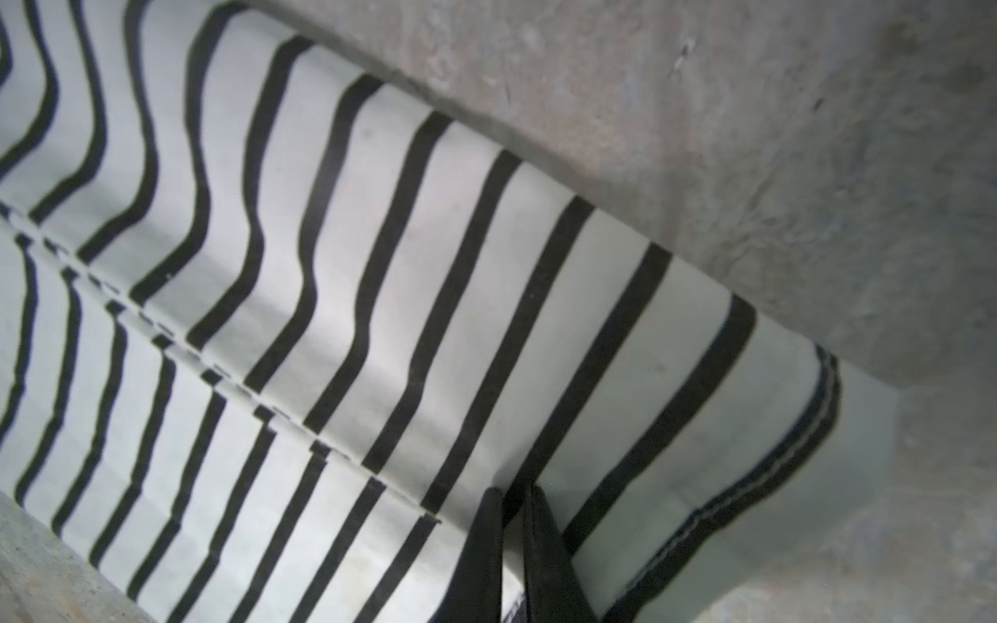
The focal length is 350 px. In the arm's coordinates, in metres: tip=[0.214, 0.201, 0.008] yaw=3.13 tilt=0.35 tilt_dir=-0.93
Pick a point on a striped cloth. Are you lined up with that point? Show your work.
Striped cloth: at (327, 325)
Going straight down, the gripper lands at: (509, 502)
Gap right in the image ≈ -0.048 m
Gap up in the image ≈ 0.045 m
Image right, in the arm's axes = (cos(yaw), sin(yaw)) = (cos(3.13), sin(3.13)) = (-1.000, 0.012)
Image up, in the arm's axes = (-sin(yaw), cos(yaw)) = (-0.012, -1.000)
Move = gap right * image right + gap up * image up = -0.048 * (-1.000, 0.012) + 0.045 * (-0.012, -1.000) = (0.047, -0.046) m
New position = tip + move = (0.214, 0.201) + (0.047, -0.046) = (0.261, 0.155) m
Length of the move = sqrt(0.047^2 + (-0.046)^2) = 0.066 m
Lined up (within 0.02 m)? 0.066 >= 0.02, so no
